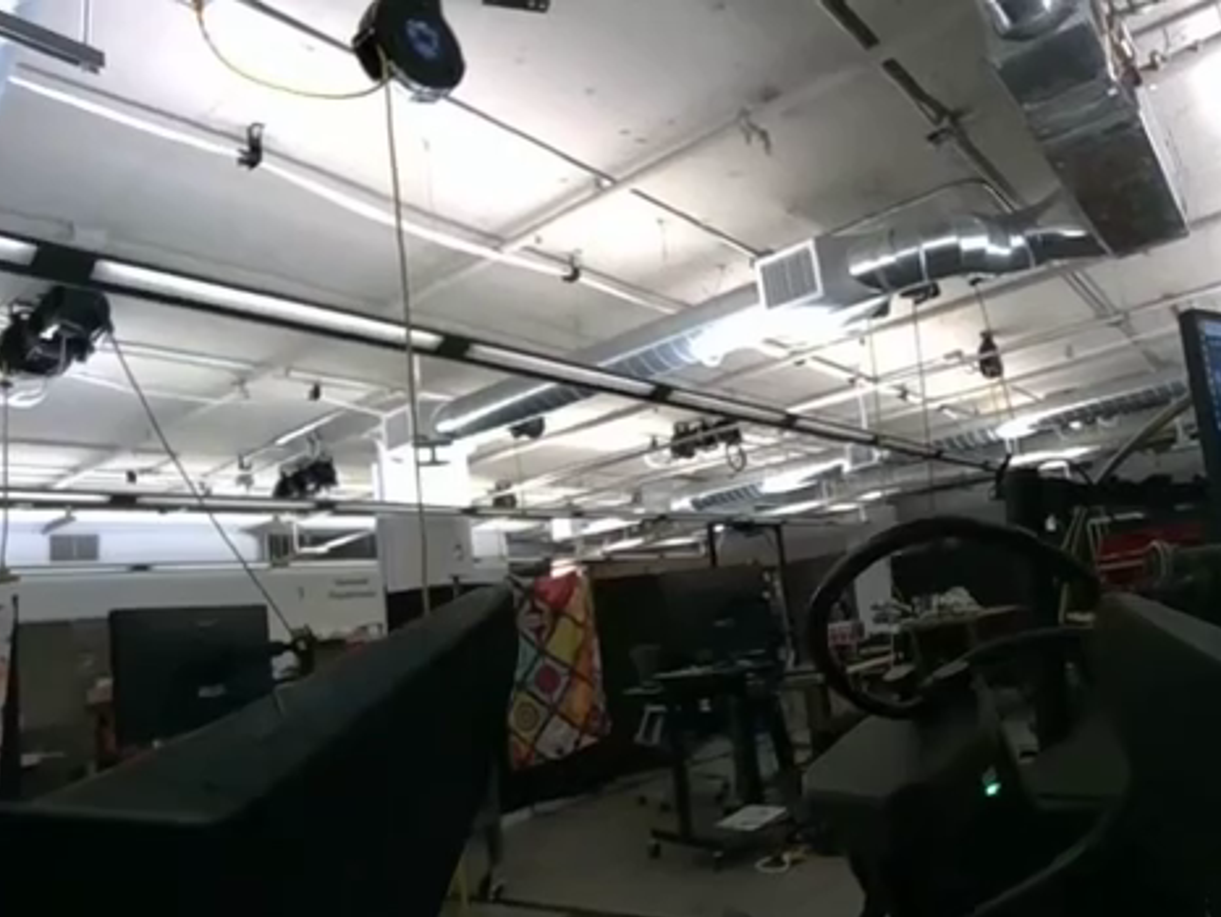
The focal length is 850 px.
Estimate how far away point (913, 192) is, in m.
3.85
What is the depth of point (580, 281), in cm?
418.6
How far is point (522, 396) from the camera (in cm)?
505.5
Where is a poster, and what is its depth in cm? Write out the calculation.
Location: (556, 708)
Opposite edges: (538, 579), (562, 758)
Apparent span = sqrt((562 - 538)**2 + (758 - 579)**2) = 181 px
True span ~ 120.5 cm
Distance from the camera = focal length * true span / apparent span = 850 * 120.5 / 181 = 565.9 cm
